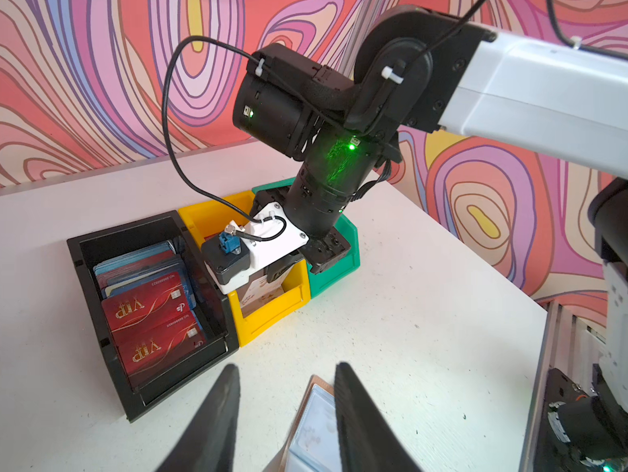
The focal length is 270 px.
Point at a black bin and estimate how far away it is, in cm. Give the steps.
Position in the image: (93, 247)
Edges: (130, 222), (184, 384)
Apparent span = sqrt((184 - 130)^2 + (384 - 222)^2) = 171 px
Physical span ≈ 18.6 cm
Depth = focal length * physical span / apparent span = 270 * 18.6 / 171 = 29.4 cm
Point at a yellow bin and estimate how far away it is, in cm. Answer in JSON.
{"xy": [205, 217], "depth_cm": 40.0}
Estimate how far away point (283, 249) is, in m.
0.257
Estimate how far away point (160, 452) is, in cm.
26.3
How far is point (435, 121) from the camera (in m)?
0.196
